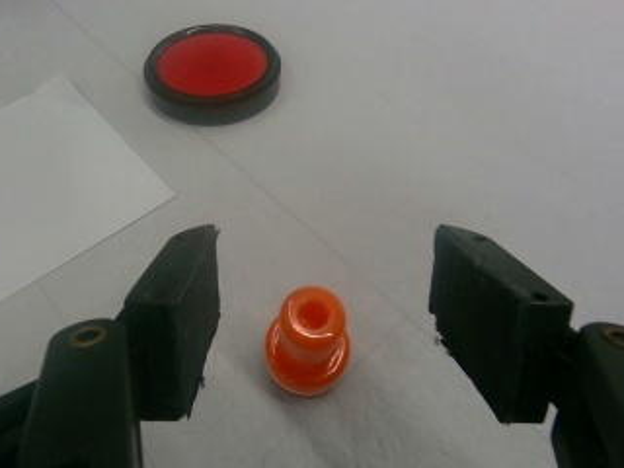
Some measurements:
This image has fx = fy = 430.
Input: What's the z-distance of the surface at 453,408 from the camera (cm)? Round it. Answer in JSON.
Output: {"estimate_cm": 14}
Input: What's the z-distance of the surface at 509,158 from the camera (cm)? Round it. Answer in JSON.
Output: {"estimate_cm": 20}
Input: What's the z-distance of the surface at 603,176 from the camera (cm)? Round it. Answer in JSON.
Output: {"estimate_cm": 20}
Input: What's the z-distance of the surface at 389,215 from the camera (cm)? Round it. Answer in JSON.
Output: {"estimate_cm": 18}
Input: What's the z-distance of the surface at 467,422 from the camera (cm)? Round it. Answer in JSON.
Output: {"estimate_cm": 13}
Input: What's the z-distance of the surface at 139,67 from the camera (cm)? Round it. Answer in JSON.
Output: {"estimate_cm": 23}
